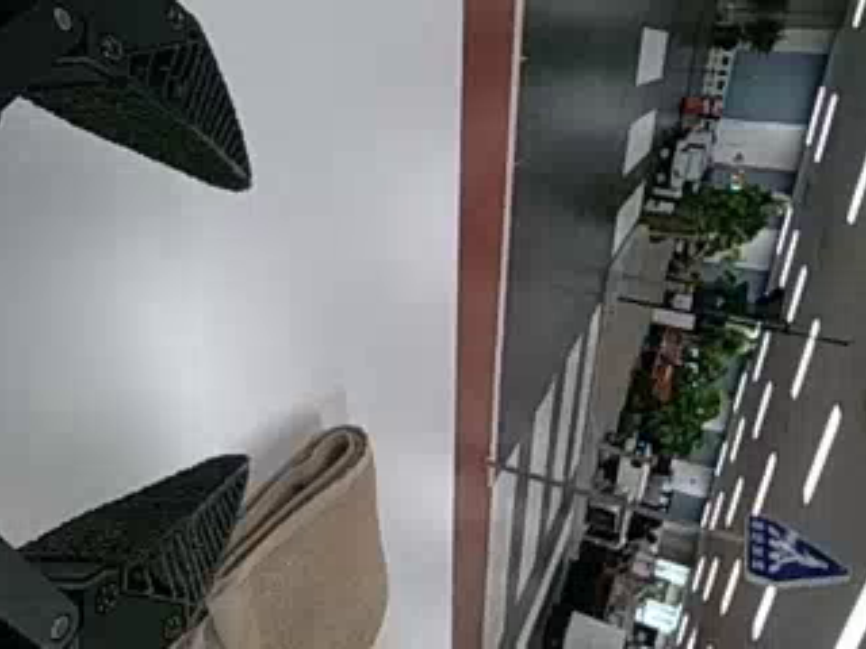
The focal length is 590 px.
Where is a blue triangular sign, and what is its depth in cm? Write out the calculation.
Pixel: (788, 553)
Opposite edges: (745, 551), (826, 551)
Apparent span = 826 − 745 = 81 px
Real span ≈ 42.9 cm
Distance = focal length × real span / apparent span = 590 × 42.9 / 81 = 312.5 cm
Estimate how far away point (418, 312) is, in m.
0.515
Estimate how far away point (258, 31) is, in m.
0.286
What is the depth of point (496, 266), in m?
3.326
